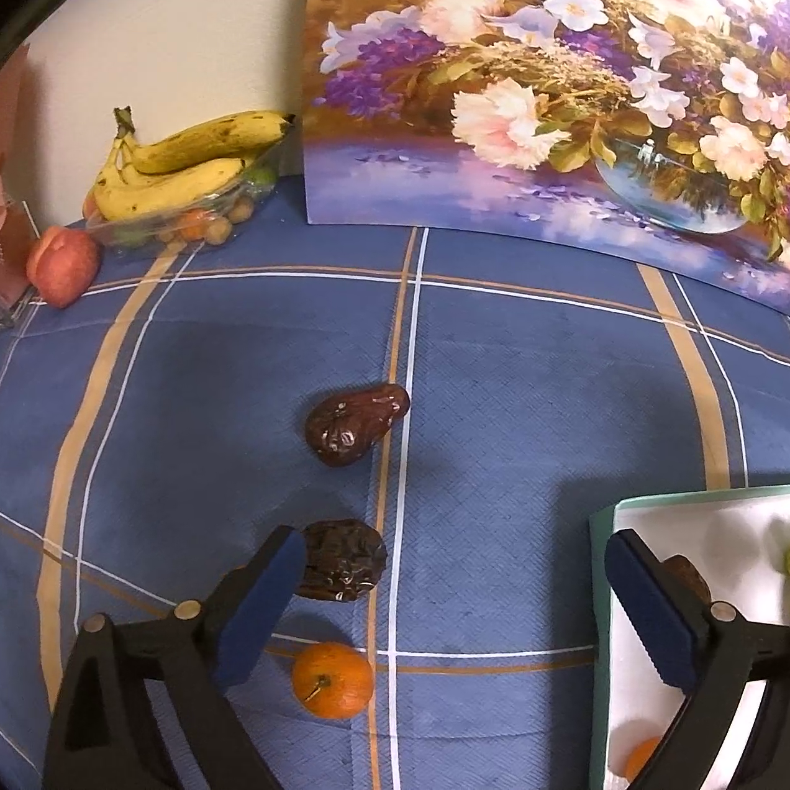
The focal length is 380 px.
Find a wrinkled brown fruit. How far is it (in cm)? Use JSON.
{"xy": [343, 426], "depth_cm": 17.2}
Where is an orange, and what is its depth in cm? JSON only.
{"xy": [333, 676], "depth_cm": 12.3}
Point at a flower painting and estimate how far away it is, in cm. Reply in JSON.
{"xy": [657, 123], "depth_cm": 19.6}
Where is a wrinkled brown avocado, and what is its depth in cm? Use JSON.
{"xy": [678, 561], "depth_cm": 16.7}
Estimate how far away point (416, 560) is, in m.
0.174
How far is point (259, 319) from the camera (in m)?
0.223
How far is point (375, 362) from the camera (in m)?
0.217
